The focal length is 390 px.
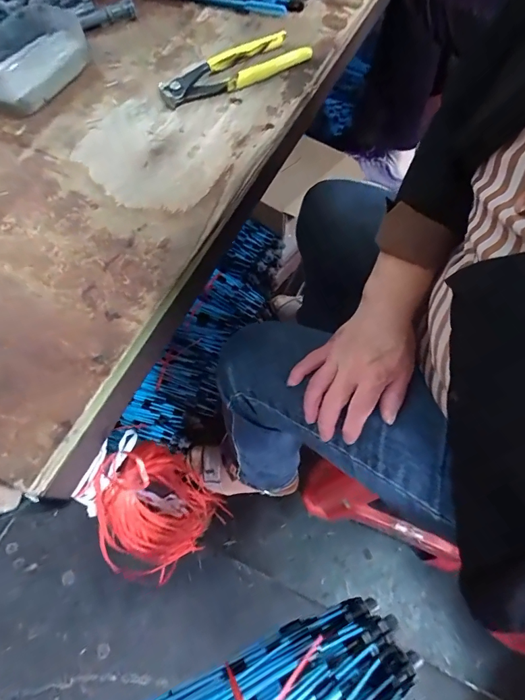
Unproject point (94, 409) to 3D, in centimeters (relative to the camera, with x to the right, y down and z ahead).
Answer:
(-11.1, 4.0, 25.9)

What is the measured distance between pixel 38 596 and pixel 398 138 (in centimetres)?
139.8

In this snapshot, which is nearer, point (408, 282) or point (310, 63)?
point (408, 282)

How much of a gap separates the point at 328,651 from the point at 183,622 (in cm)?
66.3

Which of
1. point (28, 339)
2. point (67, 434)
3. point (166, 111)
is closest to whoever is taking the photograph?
point (67, 434)

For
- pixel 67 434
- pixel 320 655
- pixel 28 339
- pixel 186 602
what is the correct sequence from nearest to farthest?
pixel 67 434
pixel 28 339
pixel 320 655
pixel 186 602

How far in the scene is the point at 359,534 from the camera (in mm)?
956

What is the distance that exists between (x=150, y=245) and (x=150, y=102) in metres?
0.18

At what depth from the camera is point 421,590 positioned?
912 mm

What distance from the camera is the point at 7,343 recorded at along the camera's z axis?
0.891 feet

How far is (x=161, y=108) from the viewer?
38.7 centimetres

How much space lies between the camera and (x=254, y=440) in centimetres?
50.0

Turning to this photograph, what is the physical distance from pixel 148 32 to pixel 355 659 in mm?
673

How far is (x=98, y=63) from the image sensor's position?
418 mm

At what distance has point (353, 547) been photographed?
3.088 feet

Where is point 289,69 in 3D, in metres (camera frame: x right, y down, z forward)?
(0.029, -0.293, 0.410)

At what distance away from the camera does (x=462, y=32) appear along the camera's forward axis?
2.658ft

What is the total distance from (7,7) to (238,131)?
269 millimetres

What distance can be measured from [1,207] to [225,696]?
444 mm

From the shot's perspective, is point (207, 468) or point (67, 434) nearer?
point (67, 434)

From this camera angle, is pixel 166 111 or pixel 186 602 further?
pixel 186 602

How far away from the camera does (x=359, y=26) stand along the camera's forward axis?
48.3cm

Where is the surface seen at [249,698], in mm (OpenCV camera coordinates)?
(-11, 280, 314)
